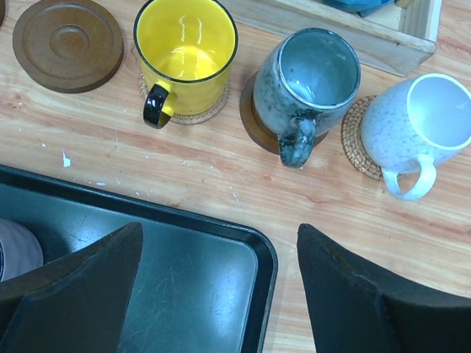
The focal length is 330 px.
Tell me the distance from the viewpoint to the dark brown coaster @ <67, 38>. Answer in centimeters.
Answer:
around 34.9 centimeters
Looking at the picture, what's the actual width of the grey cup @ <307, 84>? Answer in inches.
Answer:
around 3.5 inches
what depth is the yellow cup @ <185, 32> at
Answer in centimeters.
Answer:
around 32.2 centimeters
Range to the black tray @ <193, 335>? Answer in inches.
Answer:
around 12.7 inches
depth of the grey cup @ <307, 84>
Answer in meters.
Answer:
around 0.370 meters
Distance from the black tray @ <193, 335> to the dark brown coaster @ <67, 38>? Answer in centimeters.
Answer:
around 33.8 centimeters
